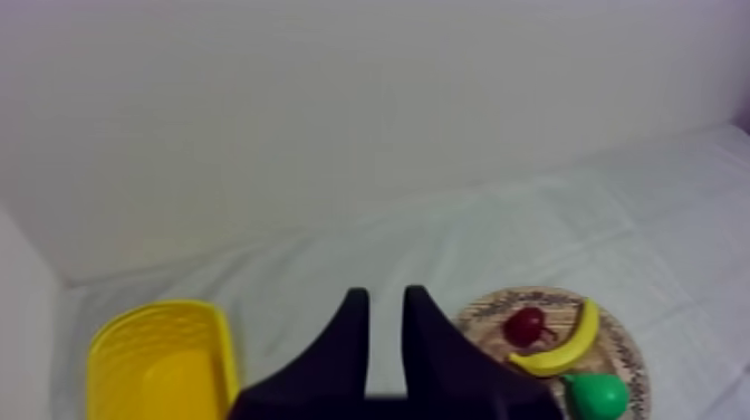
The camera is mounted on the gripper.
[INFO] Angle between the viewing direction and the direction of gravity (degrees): 45
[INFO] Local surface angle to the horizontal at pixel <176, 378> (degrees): 2
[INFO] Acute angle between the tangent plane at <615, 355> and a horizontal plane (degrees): 8
